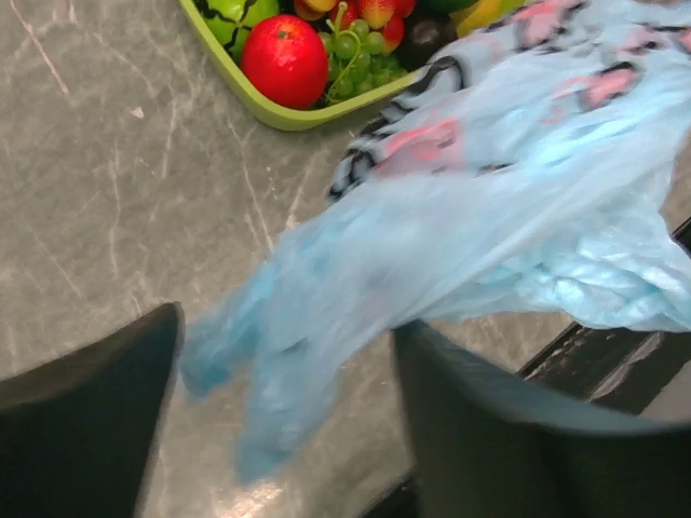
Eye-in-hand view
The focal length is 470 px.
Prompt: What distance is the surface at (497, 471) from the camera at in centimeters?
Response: about 7.3cm

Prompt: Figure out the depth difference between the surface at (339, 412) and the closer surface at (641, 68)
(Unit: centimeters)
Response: about 29.7cm

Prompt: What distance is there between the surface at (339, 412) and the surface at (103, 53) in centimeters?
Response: about 41.6cm

